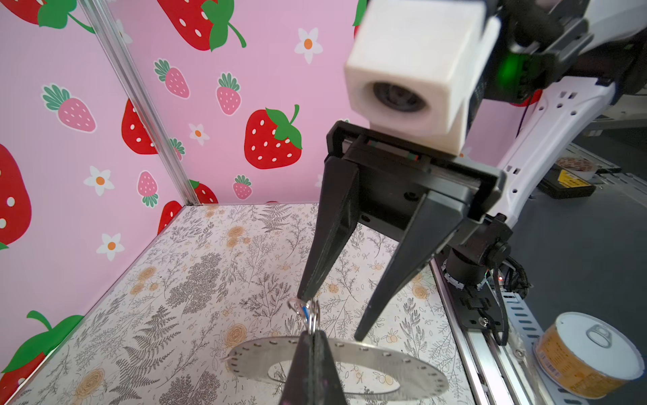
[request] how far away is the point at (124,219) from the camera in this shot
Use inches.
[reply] ~23.2 inches
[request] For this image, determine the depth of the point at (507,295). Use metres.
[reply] ~0.404 metres
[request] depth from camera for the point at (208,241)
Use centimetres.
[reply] ~60.9 centimetres
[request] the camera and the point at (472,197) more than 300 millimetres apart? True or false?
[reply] False
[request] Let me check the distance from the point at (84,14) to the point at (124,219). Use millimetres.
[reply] ~438 millimetres
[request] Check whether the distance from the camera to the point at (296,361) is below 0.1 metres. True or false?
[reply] True
